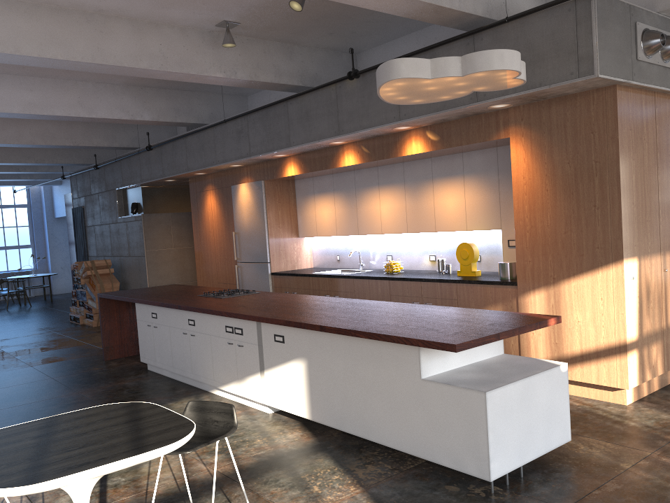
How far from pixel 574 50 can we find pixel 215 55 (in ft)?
13.2

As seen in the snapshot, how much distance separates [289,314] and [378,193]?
323cm

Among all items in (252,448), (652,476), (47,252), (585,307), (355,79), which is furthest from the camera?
(47,252)

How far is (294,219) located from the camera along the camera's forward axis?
9708 millimetres

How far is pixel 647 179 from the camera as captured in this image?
17.5 feet

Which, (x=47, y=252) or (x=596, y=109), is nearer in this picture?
(x=596, y=109)

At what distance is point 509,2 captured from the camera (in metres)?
5.70

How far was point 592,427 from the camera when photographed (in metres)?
4.76

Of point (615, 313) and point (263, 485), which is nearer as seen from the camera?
point (263, 485)

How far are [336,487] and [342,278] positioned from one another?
4.22 m

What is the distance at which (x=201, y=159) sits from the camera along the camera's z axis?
32.4 feet

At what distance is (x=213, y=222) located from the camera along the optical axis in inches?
424

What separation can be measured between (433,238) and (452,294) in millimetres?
1372

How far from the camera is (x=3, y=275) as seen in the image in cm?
2000

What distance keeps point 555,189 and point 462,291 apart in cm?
153

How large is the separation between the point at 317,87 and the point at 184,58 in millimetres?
1481

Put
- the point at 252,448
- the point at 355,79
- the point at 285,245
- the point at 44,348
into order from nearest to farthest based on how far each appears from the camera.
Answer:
1. the point at 252,448
2. the point at 355,79
3. the point at 285,245
4. the point at 44,348

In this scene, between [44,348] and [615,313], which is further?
[44,348]

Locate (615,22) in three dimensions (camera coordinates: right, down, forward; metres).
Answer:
(2.21, -1.81, 4.79)

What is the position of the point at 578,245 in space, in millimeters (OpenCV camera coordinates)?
(2153, -50, 5374)

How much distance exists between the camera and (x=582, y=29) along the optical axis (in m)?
4.69

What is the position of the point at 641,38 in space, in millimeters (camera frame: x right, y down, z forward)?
(2532, -1758, 5020)

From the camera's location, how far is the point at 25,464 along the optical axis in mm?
2260
